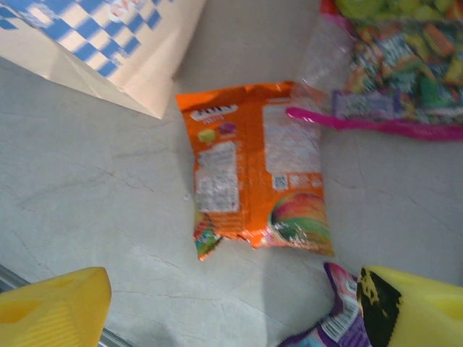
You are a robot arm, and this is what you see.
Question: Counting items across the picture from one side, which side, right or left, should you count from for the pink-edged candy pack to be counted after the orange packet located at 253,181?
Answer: left

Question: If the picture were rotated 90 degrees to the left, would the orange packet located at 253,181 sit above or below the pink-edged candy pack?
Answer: below

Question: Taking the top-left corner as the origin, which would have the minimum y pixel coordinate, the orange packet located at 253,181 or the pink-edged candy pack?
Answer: the pink-edged candy pack

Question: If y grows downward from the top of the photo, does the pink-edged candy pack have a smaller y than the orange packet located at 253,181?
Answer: yes

